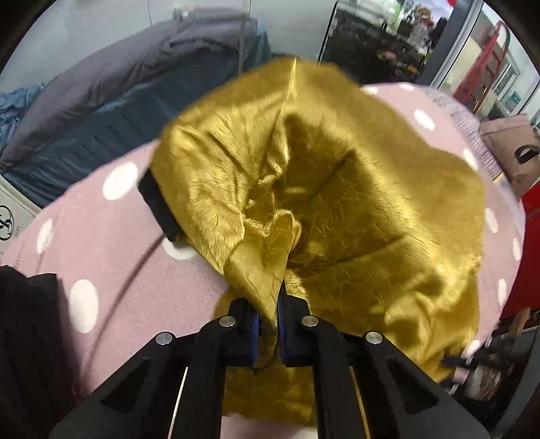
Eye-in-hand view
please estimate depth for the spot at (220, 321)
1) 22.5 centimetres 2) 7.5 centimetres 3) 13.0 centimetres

2

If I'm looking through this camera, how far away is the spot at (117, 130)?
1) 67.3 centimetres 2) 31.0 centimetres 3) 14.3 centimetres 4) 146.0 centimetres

1

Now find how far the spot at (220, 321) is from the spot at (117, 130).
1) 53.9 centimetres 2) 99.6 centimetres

2

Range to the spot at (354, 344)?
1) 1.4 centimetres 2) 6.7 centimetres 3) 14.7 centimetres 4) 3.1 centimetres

2

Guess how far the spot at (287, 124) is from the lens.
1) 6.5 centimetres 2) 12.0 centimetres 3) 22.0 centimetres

2

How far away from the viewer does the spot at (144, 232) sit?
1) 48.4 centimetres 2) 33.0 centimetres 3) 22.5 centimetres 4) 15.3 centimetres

3

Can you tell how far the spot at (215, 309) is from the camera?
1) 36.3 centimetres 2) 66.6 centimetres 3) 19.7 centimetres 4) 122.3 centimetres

3

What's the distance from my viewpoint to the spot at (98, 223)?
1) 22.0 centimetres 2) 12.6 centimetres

1

